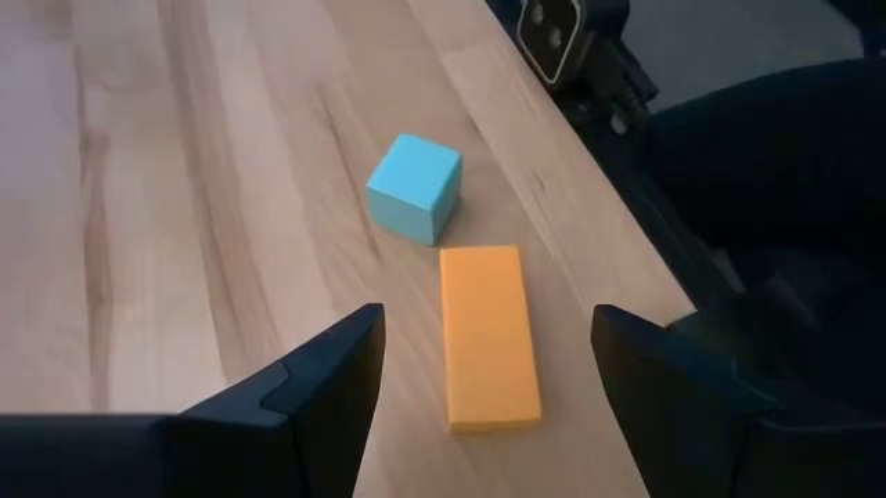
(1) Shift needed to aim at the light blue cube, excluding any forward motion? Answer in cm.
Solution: Relative to where the gripper currently aims, the light blue cube lies 2.3 cm to the left and 2.0 cm up.
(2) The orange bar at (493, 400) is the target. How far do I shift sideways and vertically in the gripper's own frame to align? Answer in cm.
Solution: To center the orange bar at (493, 400) on the tool axis, the gripper moves 0.4 cm to the right and 3.4 cm down.
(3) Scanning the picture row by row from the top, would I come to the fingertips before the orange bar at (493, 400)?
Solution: Yes.
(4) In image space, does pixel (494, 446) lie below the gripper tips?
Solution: Yes.
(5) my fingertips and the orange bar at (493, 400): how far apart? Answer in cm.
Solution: The gap from the gripper tips to the orange bar is around 3.9 cm.
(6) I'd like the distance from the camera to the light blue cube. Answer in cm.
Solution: From the viewpoint of this photo, the light blue cube is 17.4 cm away.
